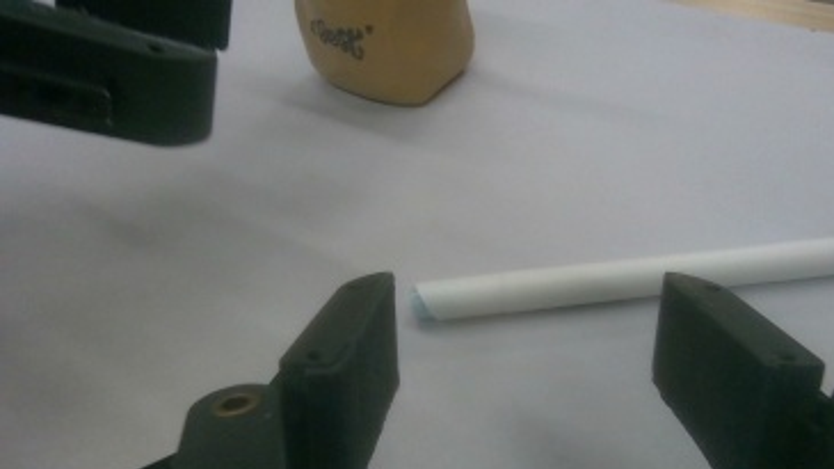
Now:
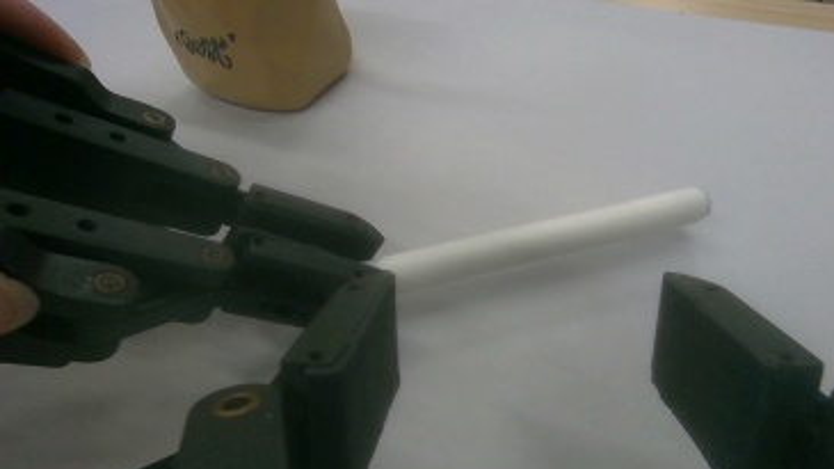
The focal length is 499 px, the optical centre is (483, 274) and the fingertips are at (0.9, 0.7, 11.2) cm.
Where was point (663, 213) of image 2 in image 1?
[802, 262]
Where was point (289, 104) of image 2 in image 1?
[409, 98]
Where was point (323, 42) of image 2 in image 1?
[449, 38]
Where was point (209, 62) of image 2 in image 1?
[340, 53]
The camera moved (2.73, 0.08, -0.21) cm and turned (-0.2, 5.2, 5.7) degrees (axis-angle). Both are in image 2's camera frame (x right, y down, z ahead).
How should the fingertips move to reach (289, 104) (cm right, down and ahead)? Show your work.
Same point in image 1: (409, 98)
Lens distortion: small
Corrected for the turn = (409, 98) rotated by (0.2, -5.2, -5.7) degrees = (344, 103)
Parallax in x = 344 − 289 = 55 px
Pixels from centre = 344 − 483 = -139 px
Depth = (focal length × move right − pixels from centre × move ahead) / parallax = (499 × 2.73 − (-139) × (-0.21)) / 55 = (1362.27 − 29.19) / 55 = 1333.08 / 55 = 24.2 cm
Right of the camera = (x − centre x) × depth / focal length = (289 − 483) × 24.2 / 499 = -9.4 cm
Down from the camera = (y − centre y) × depth / focal length = (104 − 274) × 24.2 / 499 = -8.2 cm
Offset = (right, down, depth) − fingertips = (-9.4, -8.2, 24.2) − (0.9, 0.7, 11.2) = (-10.3, -8.9, 13.0) cm
Between the fingers? no
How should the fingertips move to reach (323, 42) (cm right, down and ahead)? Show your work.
Same point in image 1: (449, 38)
Lens distortion: small
Corrected for the turn = (449, 38) rotated by (0.2, -5.2, -5.7) degrees = (379, 40)
Parallax in x = 379 − 323 = 56 px
Pixels from centre = 379 − 483 = -104 px
Depth = (focal length × move right − pixels from centre × move ahead) / parallax = (499 × 2.73 − (-104) × (-0.21)) / 56 = (1362.27 − 21.84) / 56 = 1340.43 / 56 = 23.9 cm
Right of the camera ≈ -7.8 cm
Down from the camera ≈ -11.2 cm
Offset = (right, down, depth) − fingertips = (-7.8, -11.2, 23.9) − (0.9, 0.7, 11.2) = (-8.7, -11.9, 12.7) cm
Between the fingers? no
